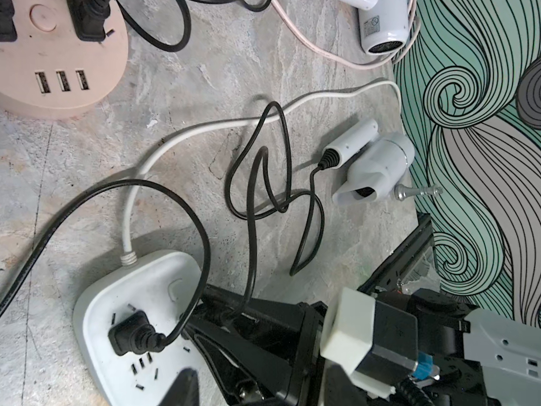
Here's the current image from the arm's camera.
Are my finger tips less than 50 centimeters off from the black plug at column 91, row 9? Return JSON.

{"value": true}

